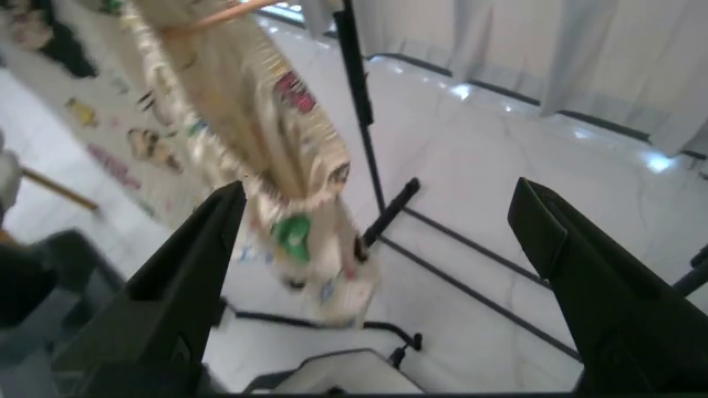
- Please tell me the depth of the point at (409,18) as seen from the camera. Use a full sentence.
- The estimated depth of the point at (409,18) from the camera is 159.9 cm.
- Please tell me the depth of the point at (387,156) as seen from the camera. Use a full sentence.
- The estimated depth of the point at (387,156) from the camera is 145.2 cm.
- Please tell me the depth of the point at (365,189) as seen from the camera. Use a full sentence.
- The estimated depth of the point at (365,189) from the camera is 137.1 cm.
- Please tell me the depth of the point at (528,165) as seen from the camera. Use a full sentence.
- The estimated depth of the point at (528,165) from the camera is 128.7 cm.
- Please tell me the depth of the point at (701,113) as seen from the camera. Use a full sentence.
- The estimated depth of the point at (701,113) from the camera is 103.3 cm.
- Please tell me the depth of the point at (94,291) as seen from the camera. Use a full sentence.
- The estimated depth of the point at (94,291) from the camera is 40.0 cm.
